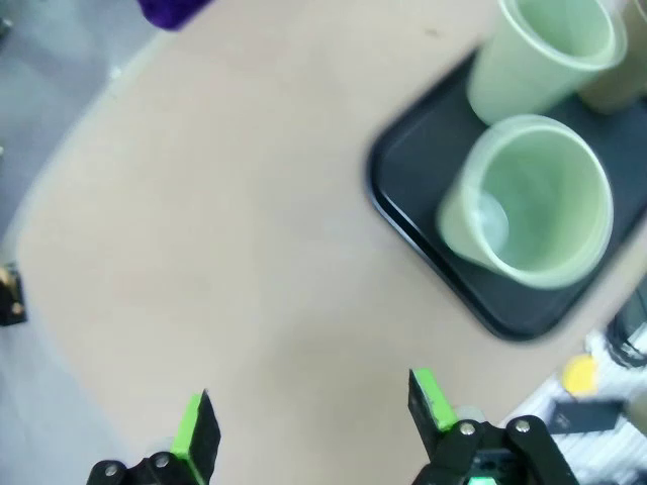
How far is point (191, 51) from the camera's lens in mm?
364

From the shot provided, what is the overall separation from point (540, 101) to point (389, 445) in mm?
343

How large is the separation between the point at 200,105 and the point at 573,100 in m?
0.394

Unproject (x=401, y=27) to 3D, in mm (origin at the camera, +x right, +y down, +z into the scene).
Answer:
(82, -224, 323)

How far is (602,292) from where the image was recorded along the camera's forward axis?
0.952 ft

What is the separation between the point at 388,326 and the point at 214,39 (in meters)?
0.361

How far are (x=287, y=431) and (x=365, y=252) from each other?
206mm

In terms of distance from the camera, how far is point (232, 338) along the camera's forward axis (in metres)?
0.358

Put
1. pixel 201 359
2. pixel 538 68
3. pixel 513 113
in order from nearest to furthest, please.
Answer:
pixel 538 68
pixel 513 113
pixel 201 359

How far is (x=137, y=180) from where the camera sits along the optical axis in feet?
1.232

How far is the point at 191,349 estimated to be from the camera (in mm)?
367

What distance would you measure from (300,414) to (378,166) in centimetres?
25.8

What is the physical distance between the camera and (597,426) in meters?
0.407

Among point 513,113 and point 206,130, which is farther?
point 206,130

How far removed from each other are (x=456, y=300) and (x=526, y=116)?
0.579ft

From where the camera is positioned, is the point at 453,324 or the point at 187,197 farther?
the point at 187,197

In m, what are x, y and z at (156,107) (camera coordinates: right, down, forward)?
(-0.190, -0.160, 0.372)

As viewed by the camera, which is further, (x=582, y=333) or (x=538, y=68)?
(x=582, y=333)

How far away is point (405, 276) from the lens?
328 millimetres

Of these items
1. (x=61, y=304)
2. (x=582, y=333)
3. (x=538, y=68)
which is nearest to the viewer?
(x=538, y=68)

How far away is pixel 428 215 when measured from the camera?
320 millimetres

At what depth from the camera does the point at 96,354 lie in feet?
1.288

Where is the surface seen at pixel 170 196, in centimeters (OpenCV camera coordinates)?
(-16.2, -5.4, 36.8)
